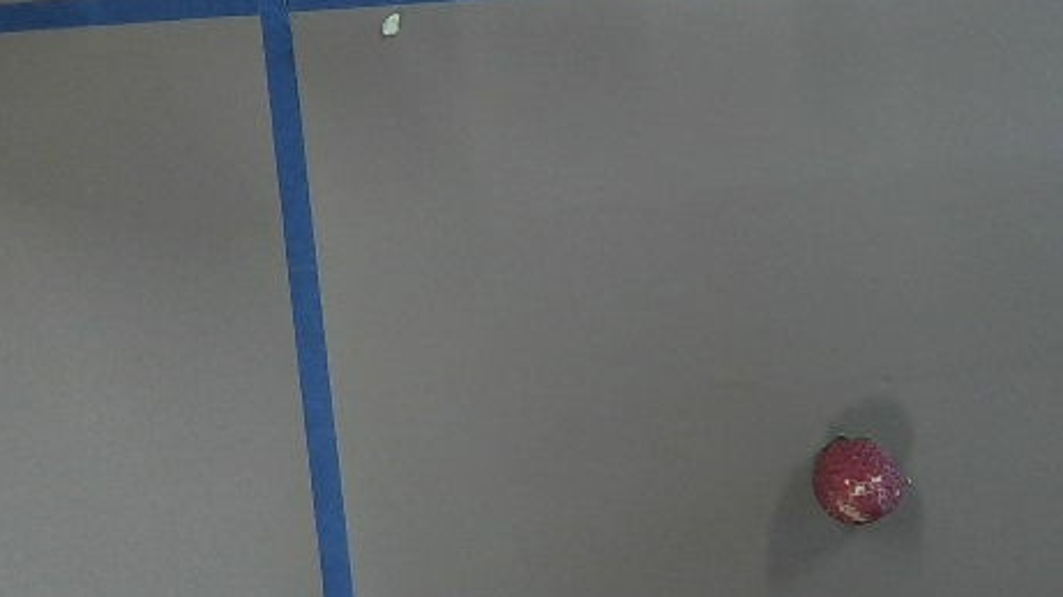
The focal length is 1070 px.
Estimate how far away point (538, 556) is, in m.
0.381
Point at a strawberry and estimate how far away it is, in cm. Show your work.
Location: (858, 485)
Edges: (823, 448), (887, 512)
Apparent span = √((887 − 823)² + (512 − 448)²) = 91 px
True span ≈ 3.1 cm
Depth = focal length × true span ÷ apparent span = 1070 × 3.1 ÷ 91 = 36.5 cm
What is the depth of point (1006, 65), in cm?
41.2
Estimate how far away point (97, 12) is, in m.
0.359
